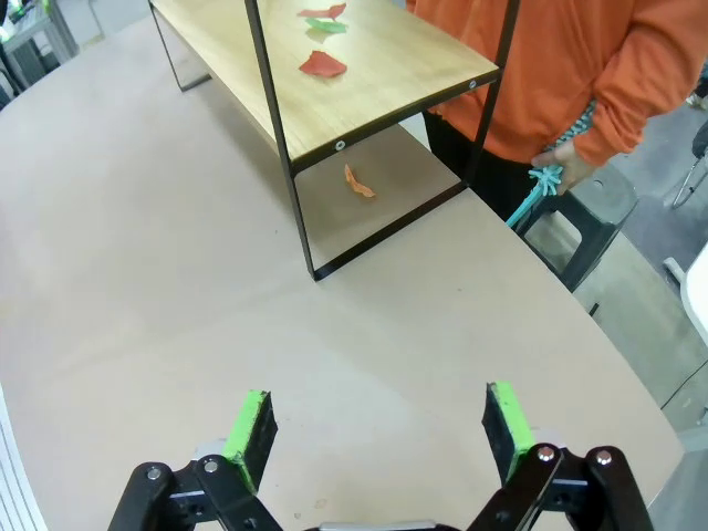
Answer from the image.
- The spot at pixel (647, 250) is it farther from camera than the spot at pixel (620, 383)?
- Yep
- Relative to the camera, is the spot at pixel (273, 189) nearer than the spot at pixel (439, 330)?
- Nope
- what is distance of the spot at pixel (572, 391) to the camera
- 32.6 cm
- Looking at this photo, what's the depth of the spot at pixel (121, 357)?
- 35.1 cm
- Measure how far the spot at pixel (647, 250) and the spot at pixel (121, 357) are from each other.
- 183.5 cm
- Please estimate how far the spot at pixel (273, 189) lies from the spot at pixel (572, 391).
- 37.7 cm
- Give the depth of the spot at pixel (190, 320) relative to the camera.
- 36.8 cm
